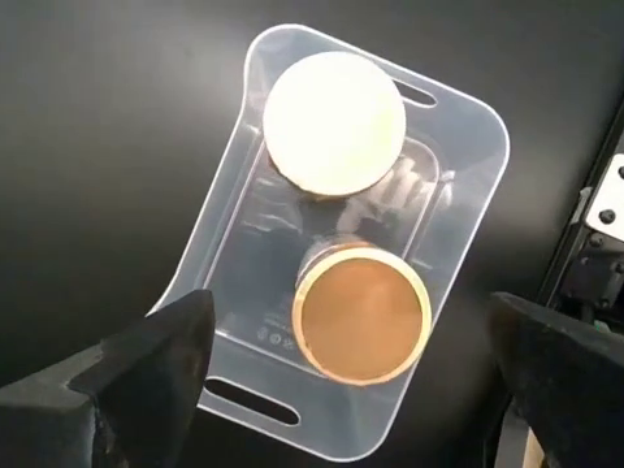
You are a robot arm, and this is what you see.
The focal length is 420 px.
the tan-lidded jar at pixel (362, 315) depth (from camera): 6.7 in
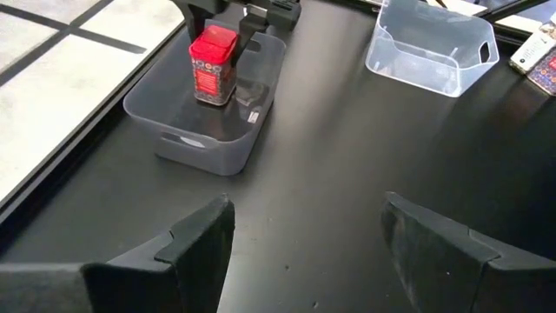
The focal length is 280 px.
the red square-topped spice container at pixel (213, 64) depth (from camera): 13.7 in
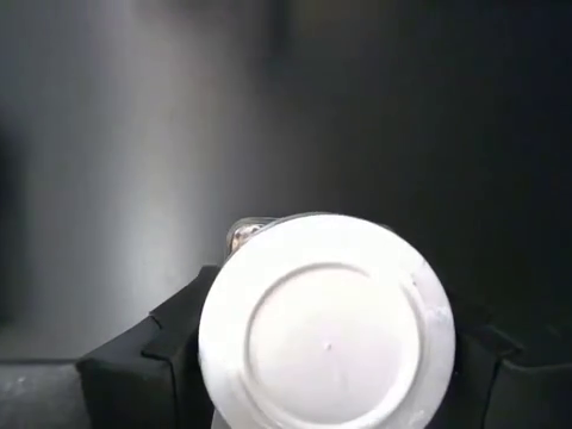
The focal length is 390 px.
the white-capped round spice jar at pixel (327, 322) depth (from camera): 2.7 in
